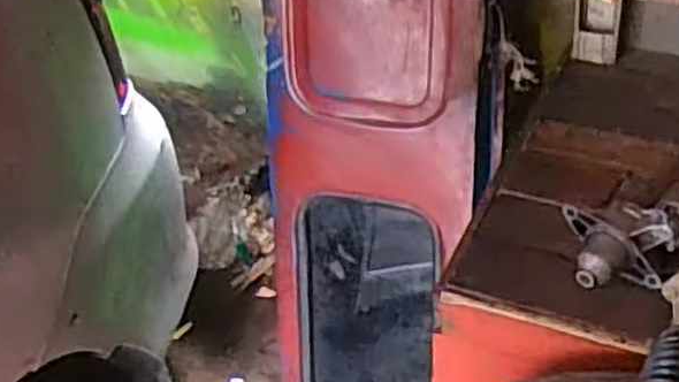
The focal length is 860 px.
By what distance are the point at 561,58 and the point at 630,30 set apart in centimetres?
11.5

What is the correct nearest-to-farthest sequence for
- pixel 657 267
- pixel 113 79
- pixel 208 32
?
1. pixel 657 267
2. pixel 113 79
3. pixel 208 32

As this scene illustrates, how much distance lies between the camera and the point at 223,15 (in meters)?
1.858

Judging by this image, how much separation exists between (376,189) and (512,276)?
0.404 m

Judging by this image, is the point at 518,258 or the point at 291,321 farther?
the point at 291,321

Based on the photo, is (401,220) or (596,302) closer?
(596,302)

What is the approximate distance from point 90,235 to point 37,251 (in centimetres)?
13.4

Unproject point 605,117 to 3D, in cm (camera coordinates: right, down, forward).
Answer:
(40.1, -11.0, 127.4)

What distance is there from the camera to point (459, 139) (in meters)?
1.267

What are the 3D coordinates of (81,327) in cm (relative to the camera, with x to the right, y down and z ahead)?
(-39.7, 21.2, 135.2)

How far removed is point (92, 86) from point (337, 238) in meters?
0.455

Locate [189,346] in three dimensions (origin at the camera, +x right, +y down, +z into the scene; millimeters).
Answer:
(-336, 353, 1954)

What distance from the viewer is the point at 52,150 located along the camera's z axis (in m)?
1.300

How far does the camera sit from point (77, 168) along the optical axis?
52.81 inches

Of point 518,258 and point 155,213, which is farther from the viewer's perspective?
point 155,213

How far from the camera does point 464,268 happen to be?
3.518ft

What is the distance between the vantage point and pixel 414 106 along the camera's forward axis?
1.283 m

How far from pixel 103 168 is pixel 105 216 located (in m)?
0.077

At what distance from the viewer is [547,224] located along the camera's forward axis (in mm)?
1028

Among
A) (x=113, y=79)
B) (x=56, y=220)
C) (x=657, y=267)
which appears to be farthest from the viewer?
(x=113, y=79)

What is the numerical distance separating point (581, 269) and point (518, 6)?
550 mm

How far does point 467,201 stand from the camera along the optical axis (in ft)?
4.259

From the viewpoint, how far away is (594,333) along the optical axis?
961 millimetres
